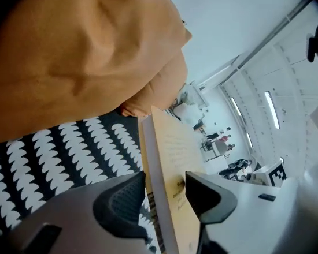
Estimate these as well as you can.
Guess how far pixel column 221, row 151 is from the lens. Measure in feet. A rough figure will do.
7 ft

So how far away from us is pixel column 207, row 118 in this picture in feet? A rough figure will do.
16 ft

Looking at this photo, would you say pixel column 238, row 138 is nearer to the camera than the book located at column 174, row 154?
No

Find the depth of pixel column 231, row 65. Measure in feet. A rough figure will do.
7 ft

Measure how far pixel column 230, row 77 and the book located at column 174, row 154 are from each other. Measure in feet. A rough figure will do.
17 ft

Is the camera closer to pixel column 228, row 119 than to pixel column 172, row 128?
No

